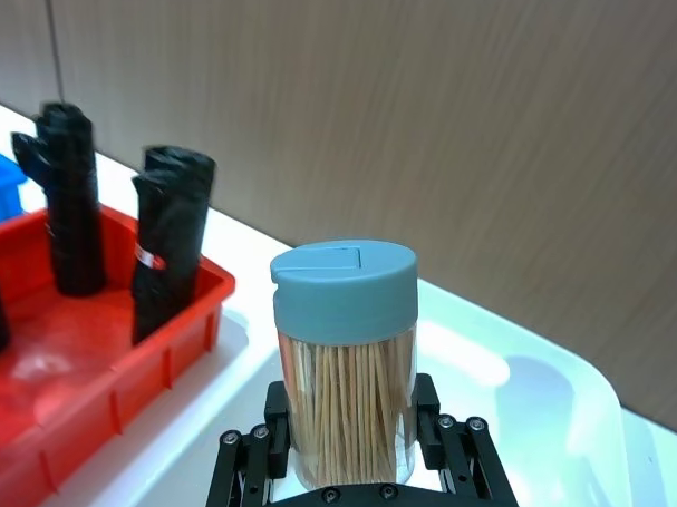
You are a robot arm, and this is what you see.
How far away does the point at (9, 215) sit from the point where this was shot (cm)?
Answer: 40.5 cm from the camera.
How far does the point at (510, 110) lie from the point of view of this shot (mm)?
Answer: 363 mm, roughly.
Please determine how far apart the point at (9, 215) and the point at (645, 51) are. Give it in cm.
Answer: Approximately 54.2 cm.
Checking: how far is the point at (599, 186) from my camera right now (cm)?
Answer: Approximately 35.9 cm.
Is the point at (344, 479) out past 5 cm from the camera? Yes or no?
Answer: Yes
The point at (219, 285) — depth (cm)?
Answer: Looks like 34.1 cm.
